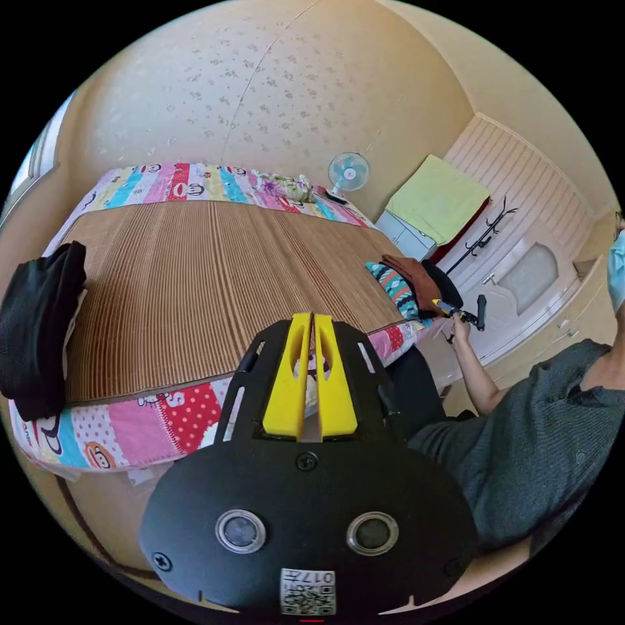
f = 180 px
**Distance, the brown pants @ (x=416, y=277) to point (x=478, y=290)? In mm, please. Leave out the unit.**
2008

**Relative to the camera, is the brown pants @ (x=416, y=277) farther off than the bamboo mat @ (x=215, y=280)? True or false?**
true

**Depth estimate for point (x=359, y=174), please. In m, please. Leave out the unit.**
1.406

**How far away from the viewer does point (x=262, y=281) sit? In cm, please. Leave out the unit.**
59.4

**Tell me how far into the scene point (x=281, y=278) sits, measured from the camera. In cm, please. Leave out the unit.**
64.4

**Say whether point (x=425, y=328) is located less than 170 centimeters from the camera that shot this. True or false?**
true

